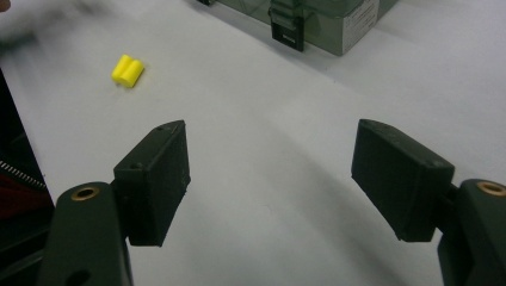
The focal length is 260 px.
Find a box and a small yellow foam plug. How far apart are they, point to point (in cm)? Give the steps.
Box: at (331, 23), depth ≈ 15.1 cm
Small yellow foam plug: at (129, 68), depth ≈ 21.6 cm
Gap across the image ≈ 14.9 cm
Depth gap = 21.6 − 15.1 = 6.5 cm
Straight-line distance = √(gap across the image² + depth gap²) = √(14.9² + 6.5²) = 16.3 cm
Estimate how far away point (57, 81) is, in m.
0.260
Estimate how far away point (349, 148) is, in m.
0.139
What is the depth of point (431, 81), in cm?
14.4
